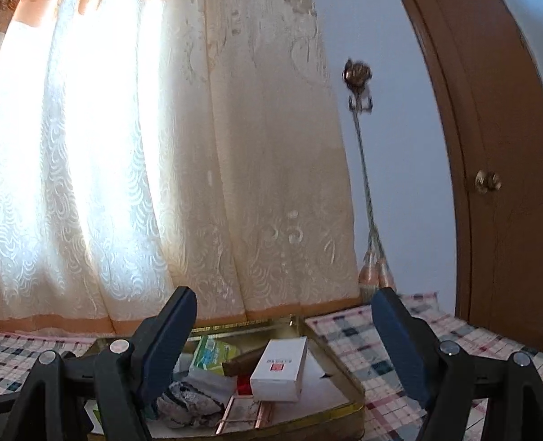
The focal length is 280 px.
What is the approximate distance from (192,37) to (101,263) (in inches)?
16.27

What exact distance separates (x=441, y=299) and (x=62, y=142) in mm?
888

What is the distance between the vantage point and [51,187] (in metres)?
0.36

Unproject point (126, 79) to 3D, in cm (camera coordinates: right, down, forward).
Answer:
(-25.1, -23.9, 38.3)

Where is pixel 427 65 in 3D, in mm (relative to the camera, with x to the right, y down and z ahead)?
(411, -414, 566)

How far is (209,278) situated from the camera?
43.2cm

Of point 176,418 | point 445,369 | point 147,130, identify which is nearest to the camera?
point 445,369

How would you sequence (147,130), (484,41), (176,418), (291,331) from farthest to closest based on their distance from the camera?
(484,41) > (147,130) > (291,331) > (176,418)

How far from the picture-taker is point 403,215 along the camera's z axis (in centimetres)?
55.0

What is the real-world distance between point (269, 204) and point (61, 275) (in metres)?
0.40

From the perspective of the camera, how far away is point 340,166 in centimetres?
44.6

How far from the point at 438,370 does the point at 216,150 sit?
1.336 ft

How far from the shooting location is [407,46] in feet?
1.82

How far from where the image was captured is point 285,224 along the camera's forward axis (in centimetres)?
43.8

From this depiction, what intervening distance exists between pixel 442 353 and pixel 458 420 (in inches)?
1.02

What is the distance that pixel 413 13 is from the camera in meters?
0.56

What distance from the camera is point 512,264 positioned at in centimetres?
52.7

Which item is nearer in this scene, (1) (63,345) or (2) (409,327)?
(2) (409,327)

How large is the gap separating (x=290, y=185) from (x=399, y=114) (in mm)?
339

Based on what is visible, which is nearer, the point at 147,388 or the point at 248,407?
the point at 147,388

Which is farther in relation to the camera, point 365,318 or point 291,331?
point 365,318

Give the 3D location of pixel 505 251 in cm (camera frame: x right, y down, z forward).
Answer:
(63.0, 8.7, 54.4)

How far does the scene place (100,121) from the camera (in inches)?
14.64
